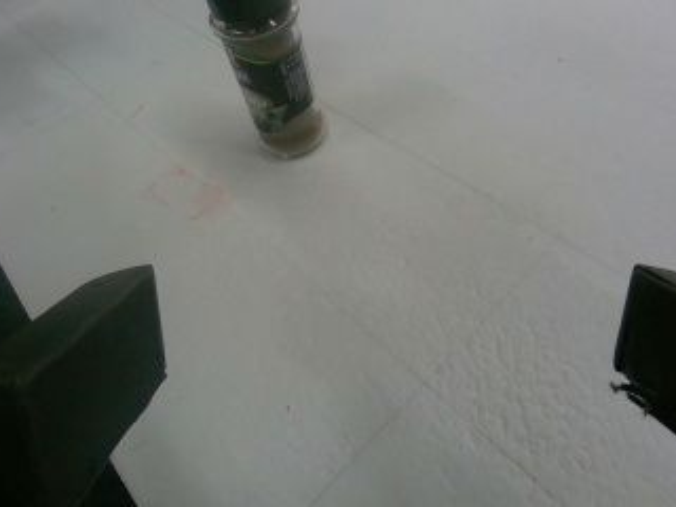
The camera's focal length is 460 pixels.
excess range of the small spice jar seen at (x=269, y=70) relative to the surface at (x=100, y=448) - 14.9 centimetres
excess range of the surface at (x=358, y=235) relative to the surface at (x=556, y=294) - 3.5 centimetres
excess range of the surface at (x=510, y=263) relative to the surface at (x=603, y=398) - 3.8 centimetres
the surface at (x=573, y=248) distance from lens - 20.3 centimetres
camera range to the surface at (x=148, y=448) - 18.5 centimetres
